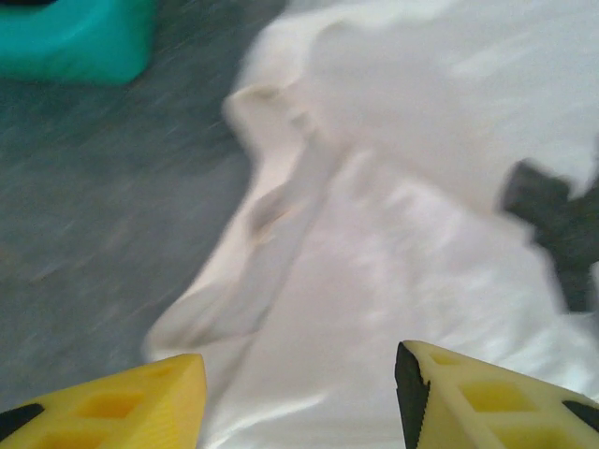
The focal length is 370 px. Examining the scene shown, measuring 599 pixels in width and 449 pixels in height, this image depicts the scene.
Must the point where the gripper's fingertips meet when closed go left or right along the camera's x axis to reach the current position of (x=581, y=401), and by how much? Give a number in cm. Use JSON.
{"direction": "right", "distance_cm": 4.8}

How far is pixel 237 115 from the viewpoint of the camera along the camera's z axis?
22.9cm

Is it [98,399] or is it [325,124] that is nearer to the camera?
[98,399]

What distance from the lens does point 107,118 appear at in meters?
0.23

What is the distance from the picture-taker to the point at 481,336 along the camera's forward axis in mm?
217

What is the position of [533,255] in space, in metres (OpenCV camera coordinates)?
(0.144, 0.018, 0.220)

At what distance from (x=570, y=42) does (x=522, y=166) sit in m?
0.09

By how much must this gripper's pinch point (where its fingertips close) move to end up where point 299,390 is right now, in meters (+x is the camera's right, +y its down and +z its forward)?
(0.001, 0.062, 0.122)

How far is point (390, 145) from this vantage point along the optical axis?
0.23 m

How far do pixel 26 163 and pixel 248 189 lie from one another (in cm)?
14.0

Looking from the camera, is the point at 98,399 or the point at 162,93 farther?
the point at 162,93

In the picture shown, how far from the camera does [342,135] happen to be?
0.23 meters

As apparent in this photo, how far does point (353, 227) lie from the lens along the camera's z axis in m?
0.22

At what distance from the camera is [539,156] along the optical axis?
8.87 inches

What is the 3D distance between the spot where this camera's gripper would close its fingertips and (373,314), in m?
0.13

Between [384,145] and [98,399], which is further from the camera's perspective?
[384,145]

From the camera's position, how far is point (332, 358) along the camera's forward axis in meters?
0.22

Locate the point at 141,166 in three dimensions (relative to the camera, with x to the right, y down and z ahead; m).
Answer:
(-0.095, -0.036, 0.227)

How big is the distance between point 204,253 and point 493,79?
210 millimetres

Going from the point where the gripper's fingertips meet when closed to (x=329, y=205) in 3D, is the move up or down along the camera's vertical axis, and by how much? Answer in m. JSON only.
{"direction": "up", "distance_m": 0.047}

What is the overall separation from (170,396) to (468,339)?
0.645 feet

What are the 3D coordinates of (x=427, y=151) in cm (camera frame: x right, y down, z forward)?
(8.1, -4.6, 22.6)

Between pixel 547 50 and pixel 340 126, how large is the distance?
5.55 inches

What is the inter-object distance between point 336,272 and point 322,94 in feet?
0.36

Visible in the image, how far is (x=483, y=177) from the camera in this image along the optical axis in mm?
224
